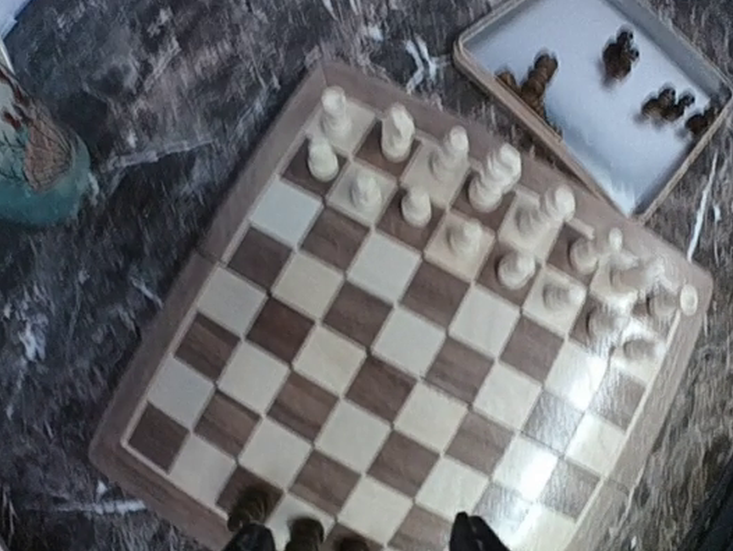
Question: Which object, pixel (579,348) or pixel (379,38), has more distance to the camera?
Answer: Pixel (379,38)

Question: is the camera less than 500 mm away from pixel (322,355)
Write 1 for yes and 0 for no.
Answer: 1

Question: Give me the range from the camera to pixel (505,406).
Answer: 241 mm

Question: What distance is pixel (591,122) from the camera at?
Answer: 292 mm

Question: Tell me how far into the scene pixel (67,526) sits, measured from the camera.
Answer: 257 mm

